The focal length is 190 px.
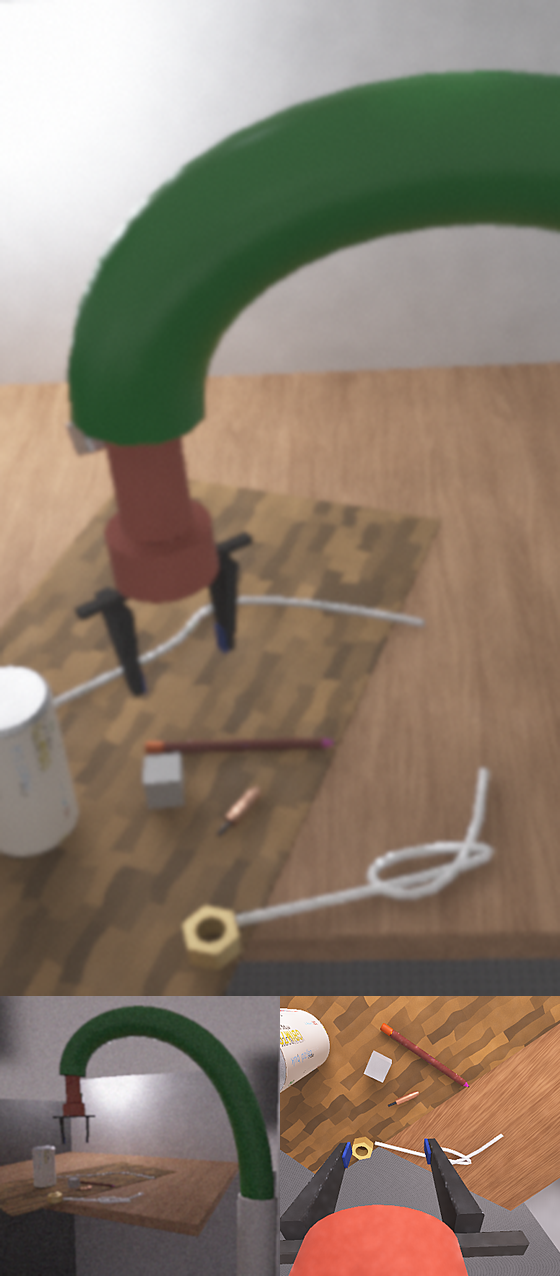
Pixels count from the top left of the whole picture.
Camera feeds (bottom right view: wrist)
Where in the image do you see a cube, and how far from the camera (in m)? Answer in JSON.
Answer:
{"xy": [378, 1066], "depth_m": 0.217}

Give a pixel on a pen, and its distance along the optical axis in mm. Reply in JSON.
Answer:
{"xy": [423, 1054], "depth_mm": 235}

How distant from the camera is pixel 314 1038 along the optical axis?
17.0 centimetres

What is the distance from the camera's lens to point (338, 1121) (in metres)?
0.277

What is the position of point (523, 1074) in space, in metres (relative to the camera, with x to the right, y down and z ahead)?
(0.142, -0.089, 0.283)

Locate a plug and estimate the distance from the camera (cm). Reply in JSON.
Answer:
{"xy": [405, 1098], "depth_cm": 26.4}

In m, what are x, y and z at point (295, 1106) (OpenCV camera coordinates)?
(-0.188, -0.046, 0.253)

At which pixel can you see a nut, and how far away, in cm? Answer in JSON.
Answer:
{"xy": [360, 1152], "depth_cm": 30.6}

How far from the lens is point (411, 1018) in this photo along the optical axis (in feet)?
0.715

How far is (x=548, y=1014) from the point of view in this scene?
242 mm

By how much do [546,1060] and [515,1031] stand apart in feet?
0.219

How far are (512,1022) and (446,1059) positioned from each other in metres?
0.087

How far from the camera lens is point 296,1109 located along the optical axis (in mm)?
256

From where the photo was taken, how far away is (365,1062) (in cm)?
23.6

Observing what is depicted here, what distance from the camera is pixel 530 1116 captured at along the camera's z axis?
0.325m

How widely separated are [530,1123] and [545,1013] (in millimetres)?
159

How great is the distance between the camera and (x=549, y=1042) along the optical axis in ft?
0.864
